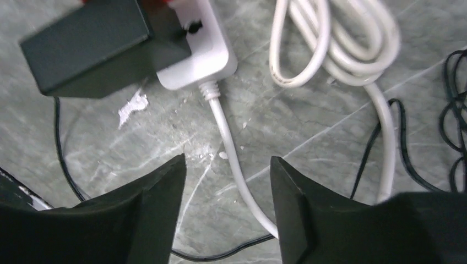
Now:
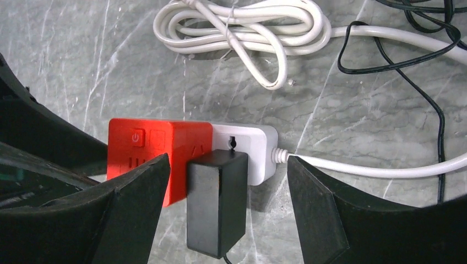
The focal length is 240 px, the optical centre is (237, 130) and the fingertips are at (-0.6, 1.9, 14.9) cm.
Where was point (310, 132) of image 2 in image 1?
[314, 144]
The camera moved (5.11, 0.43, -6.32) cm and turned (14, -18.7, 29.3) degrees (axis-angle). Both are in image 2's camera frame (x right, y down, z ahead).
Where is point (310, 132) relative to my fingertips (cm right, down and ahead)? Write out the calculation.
Match in image 1: (314, 144)
Lens distortion: small
With the camera's turn undone = (314, 144) rotated by (-14, 18.7, -29.3) degrees = (427, 139)
Disparity in x = 427 - 310 = 117 px
Pixels from centre = 427 - 237 = 190 px
Depth = (focal length · move right - pixels from centre · move ahead) / disparity = (240 · 5.11 - 190 · (-6.32)) / 117 = (1226.4 - (-1200.8)) / 117 = 2427.2 / 117 = 20.7 cm
Right of the camera = (x - centre x) · depth / focal length = (310 - 237) · 20.7 / 240 = 6.3 cm
Down from the camera = (y - centre y) · depth / focal length = (132 - 130) · 20.7 / 240 = 0.2 cm
From the fingertips = (right, down, depth) - fingertips = (6.3, 0.2, 20.7) - (-0.6, 1.9, 14.9) = (6.9, -1.7, 5.8) cm
Between the fingers? no
